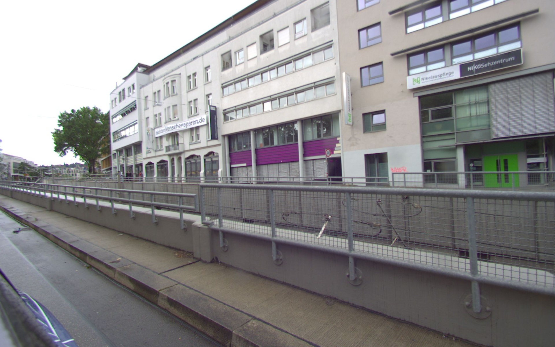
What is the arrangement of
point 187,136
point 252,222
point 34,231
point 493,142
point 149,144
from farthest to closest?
point 149,144, point 187,136, point 493,142, point 252,222, point 34,231

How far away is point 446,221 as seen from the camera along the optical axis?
9.28 meters

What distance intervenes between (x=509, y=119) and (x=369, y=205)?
528 inches

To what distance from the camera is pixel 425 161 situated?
20755 millimetres

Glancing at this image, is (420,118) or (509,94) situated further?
(420,118)

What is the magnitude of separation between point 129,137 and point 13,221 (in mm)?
44896

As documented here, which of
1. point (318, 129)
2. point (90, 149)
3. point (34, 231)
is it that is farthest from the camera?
point (90, 149)

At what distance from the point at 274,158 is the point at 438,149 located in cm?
1527

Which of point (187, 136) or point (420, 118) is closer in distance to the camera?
point (420, 118)

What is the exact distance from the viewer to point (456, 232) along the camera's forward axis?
9043 mm

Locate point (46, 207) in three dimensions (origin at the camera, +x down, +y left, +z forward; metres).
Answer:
(1.36, 9.14, 11.63)

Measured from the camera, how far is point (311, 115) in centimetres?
2616

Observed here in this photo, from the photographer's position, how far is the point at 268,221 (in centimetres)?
1432

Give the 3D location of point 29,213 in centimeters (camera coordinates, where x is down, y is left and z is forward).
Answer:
(146, 896, 1062)

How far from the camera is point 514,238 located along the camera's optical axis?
8095mm

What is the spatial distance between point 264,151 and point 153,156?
2317 centimetres

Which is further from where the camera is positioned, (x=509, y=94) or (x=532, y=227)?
(x=509, y=94)

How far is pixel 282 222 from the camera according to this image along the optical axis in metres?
13.7

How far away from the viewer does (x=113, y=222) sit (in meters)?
6.74

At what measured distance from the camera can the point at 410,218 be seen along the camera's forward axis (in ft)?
32.8

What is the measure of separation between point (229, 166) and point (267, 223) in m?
20.9

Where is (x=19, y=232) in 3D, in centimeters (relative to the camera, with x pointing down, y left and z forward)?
(156, 678, 771)

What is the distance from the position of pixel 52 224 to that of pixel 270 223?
28.8ft
